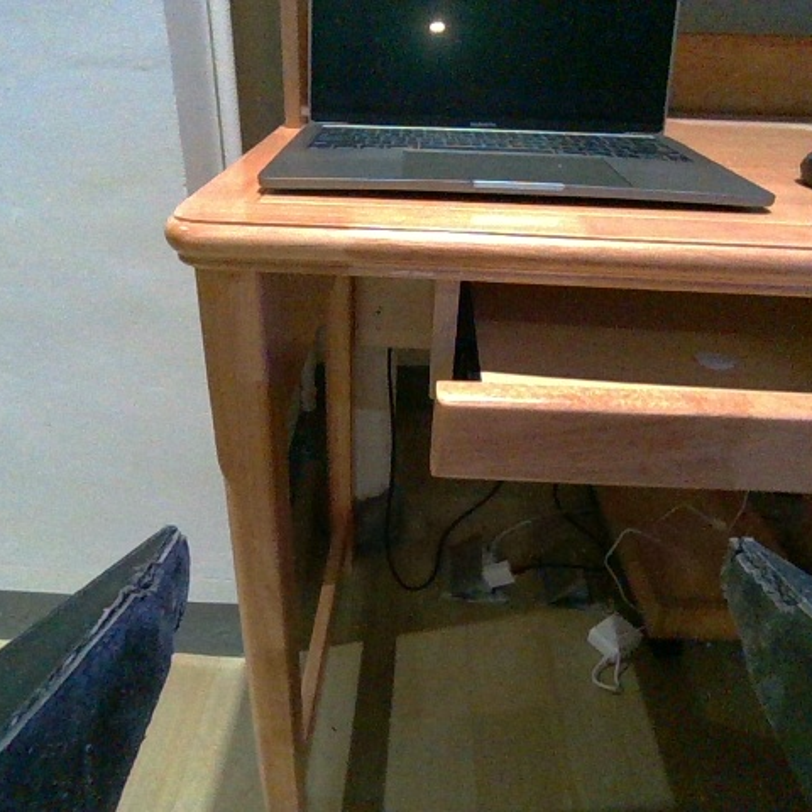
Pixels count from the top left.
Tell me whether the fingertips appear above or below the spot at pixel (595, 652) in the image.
above

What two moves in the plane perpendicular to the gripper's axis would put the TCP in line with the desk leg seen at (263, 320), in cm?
left by 8.3 centimeters / down by 7.6 centimeters

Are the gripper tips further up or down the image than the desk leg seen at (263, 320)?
down

